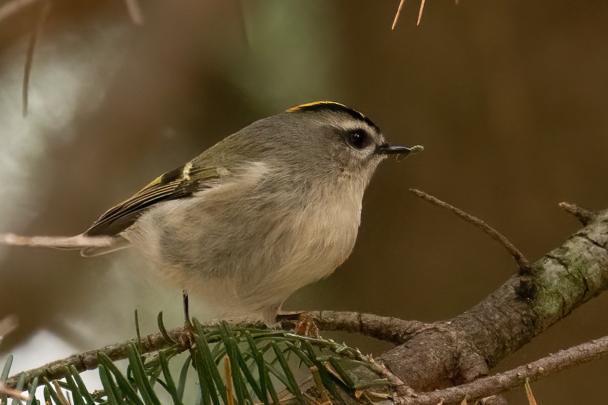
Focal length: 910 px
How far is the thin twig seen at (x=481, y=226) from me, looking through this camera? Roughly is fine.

7 inches or so.

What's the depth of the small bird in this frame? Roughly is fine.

It's about 9 inches away.

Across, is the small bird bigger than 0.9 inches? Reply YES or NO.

YES

